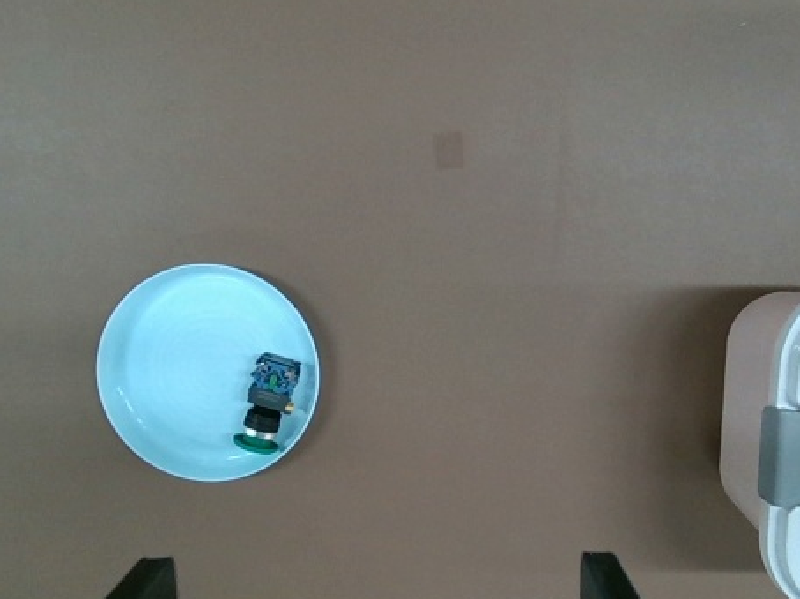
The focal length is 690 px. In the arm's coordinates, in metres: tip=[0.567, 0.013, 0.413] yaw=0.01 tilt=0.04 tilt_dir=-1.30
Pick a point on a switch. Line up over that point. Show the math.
Switch: pixel (268, 402)
Where the gripper would land: (410, 321)
Gap right in the image ≈ -0.117 m
Gap up in the image ≈ -0.060 m
Image right, in the arm's axes = (cos(yaw), sin(yaw)) = (cos(0.01), sin(0.01)) = (1.000, 0.010)
Image up, in the arm's axes = (-sin(yaw), cos(yaw)) = (-0.010, 1.000)
Move = gap right × image right + gap up × image up = -0.117 × (1.000, 0.010) + (-0.060) × (-0.010, 1.000) = (-0.116, -0.061) m
New position = tip + move = (0.567, 0.013) + (-0.116, -0.061) = (0.451, -0.048) m
Length of the move = √((-0.116)² + (-0.061)²) = 0.131 m
Lined up before the move (within 0.02 m)? 0.131 ≥ 0.02, so no
